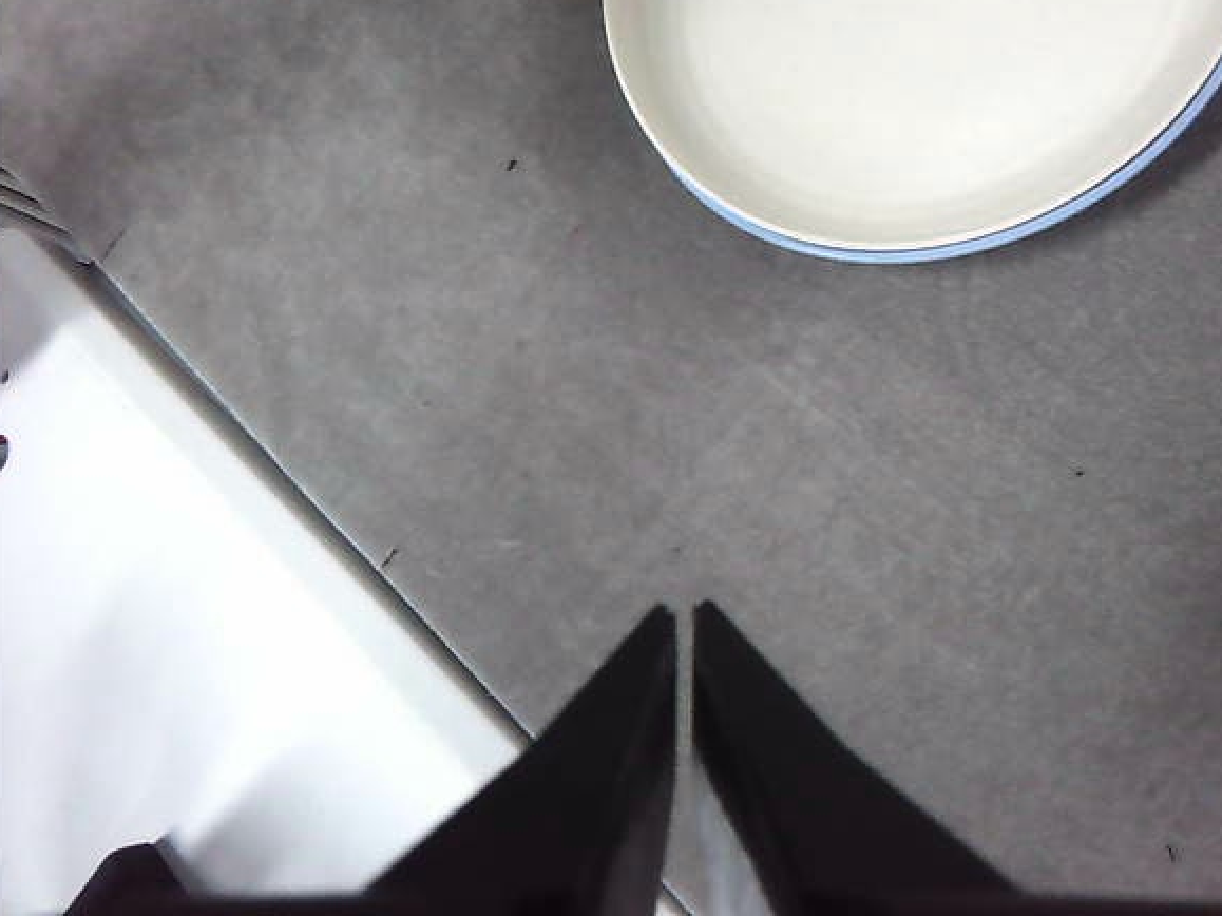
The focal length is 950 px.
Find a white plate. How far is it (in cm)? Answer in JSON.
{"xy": [870, 81], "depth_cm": 31.9}
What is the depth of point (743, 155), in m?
0.326
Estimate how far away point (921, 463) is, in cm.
29.3
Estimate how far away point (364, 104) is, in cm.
40.7
